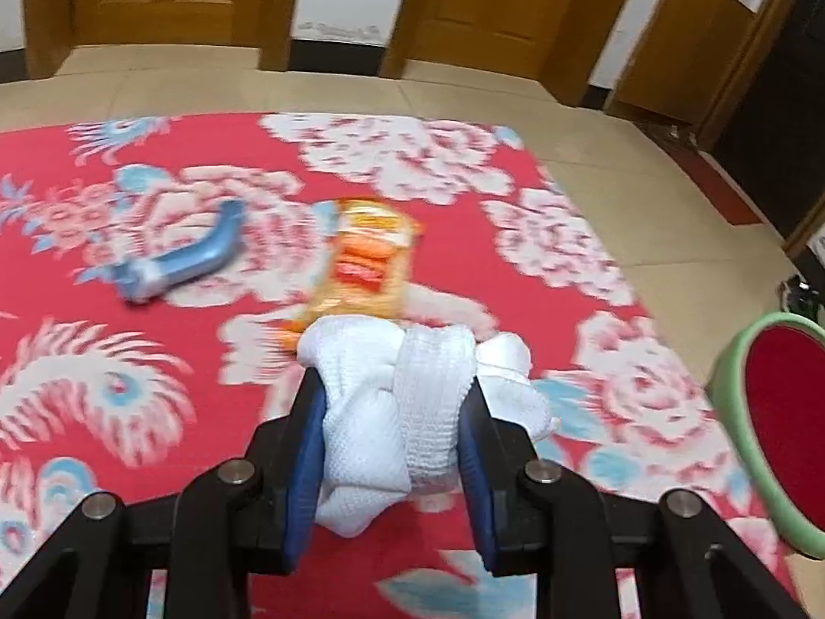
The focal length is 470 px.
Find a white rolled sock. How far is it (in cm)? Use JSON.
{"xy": [403, 415], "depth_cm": 10.4}
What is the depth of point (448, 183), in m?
0.323
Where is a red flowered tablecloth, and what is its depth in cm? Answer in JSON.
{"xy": [21, 292], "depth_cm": 17.9}
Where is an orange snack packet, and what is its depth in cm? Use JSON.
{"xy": [368, 262], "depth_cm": 22.1}
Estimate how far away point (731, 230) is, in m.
1.679
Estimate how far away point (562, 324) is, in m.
0.253
